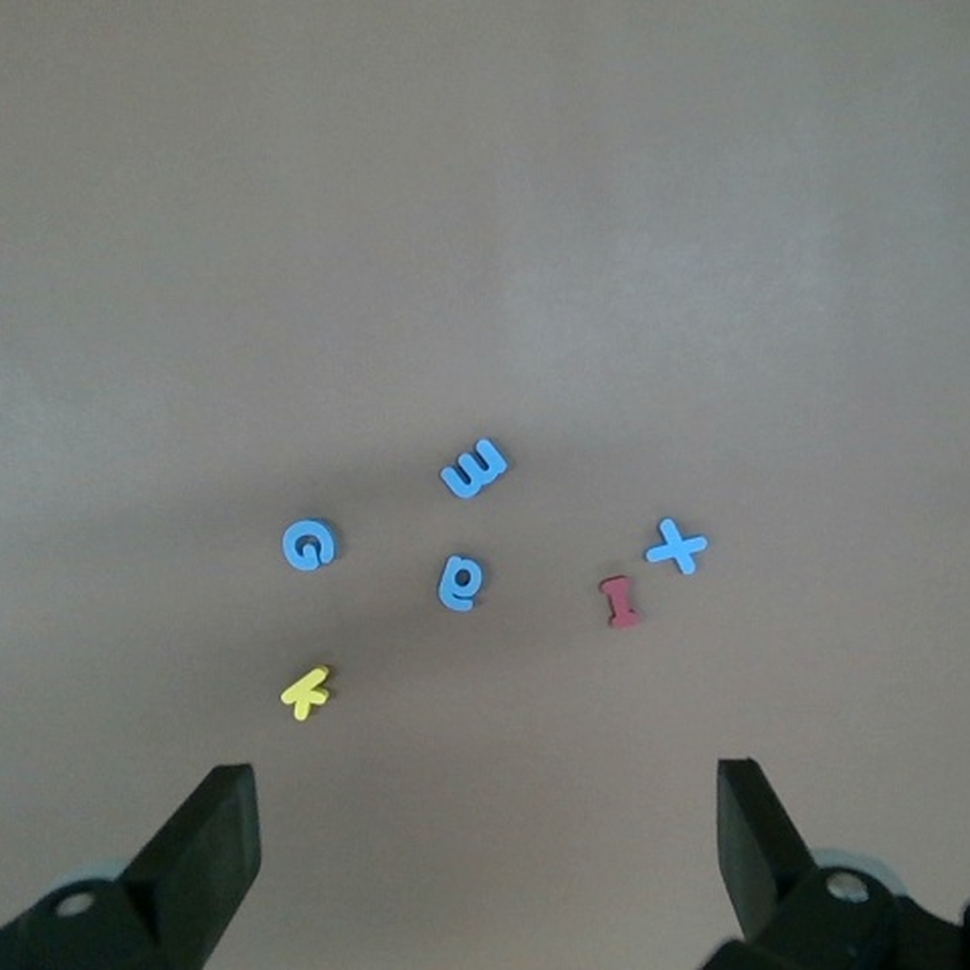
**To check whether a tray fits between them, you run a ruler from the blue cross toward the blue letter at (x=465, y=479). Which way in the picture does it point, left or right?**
left

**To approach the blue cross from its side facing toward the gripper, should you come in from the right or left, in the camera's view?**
left

